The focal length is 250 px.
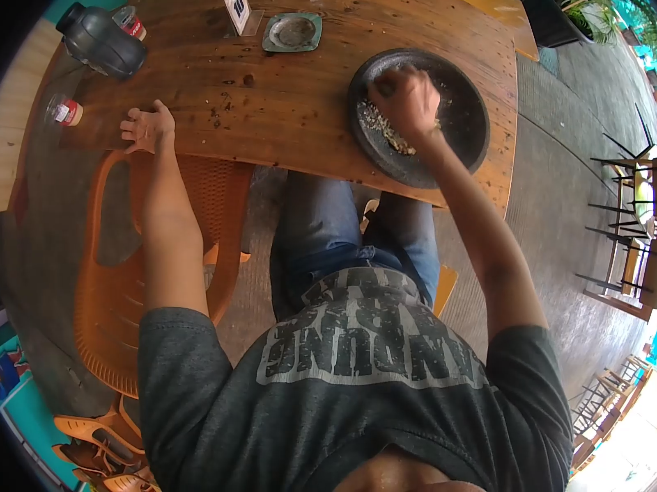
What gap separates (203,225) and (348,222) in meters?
0.477

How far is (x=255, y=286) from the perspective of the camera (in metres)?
1.003

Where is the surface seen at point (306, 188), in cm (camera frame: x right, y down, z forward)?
(-4.6, -11.8, 51.3)

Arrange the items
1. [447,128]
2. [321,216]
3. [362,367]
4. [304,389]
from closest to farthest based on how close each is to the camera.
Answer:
[304,389] → [362,367] → [447,128] → [321,216]

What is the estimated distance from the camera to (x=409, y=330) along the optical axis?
0.221 metres

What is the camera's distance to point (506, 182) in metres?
0.418

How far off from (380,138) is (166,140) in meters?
0.342

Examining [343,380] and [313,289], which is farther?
[313,289]

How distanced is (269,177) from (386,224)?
577 mm

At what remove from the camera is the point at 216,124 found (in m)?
0.371

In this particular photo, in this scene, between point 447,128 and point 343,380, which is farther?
point 447,128

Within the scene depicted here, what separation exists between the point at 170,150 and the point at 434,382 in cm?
43.9

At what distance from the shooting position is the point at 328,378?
182 millimetres

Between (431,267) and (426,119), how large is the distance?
331 millimetres

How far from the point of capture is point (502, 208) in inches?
16.75

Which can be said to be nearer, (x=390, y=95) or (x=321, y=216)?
(x=390, y=95)

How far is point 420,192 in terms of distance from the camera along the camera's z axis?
16.36 inches

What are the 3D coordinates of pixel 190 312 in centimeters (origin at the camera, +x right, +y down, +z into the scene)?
(-11.6, 5.5, 18.4)

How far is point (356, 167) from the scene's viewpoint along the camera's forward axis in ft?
1.324

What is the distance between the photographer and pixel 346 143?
15.57 inches

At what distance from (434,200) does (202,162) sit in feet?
2.097

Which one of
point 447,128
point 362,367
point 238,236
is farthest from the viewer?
point 238,236

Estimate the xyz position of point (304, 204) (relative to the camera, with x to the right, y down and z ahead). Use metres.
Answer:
(-0.049, -0.083, 0.497)
